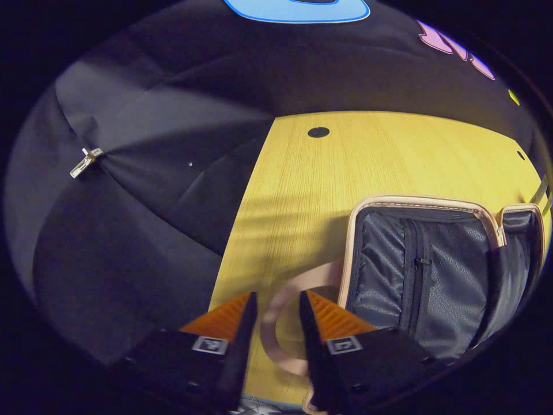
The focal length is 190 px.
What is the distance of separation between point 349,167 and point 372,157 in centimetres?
5.1

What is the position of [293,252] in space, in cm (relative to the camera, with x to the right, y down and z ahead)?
(1.9, 5.8, 20.1)

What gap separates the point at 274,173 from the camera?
0.291 metres

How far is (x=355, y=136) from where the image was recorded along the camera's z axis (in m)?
0.298

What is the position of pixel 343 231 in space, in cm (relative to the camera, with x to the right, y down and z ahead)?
(7.7, 3.1, 20.0)

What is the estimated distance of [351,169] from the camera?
25.3 centimetres

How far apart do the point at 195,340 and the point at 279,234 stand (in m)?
0.170

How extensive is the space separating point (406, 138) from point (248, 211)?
325mm

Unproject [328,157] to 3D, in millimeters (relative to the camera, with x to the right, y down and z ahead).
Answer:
(84, -93, 281)

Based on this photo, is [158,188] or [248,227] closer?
[248,227]

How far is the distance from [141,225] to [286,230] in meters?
0.290

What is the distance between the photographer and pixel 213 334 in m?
0.073

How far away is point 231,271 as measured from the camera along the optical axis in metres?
0.206

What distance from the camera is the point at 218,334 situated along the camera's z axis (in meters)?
0.075

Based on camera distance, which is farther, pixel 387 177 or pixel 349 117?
pixel 349 117

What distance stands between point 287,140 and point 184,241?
32.9 cm

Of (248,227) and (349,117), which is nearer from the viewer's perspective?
(248,227)

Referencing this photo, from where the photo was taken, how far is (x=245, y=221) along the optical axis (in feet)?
0.810

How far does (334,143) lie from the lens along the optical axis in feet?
0.982

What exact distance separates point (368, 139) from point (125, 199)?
478mm

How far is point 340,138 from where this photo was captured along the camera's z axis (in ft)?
0.997
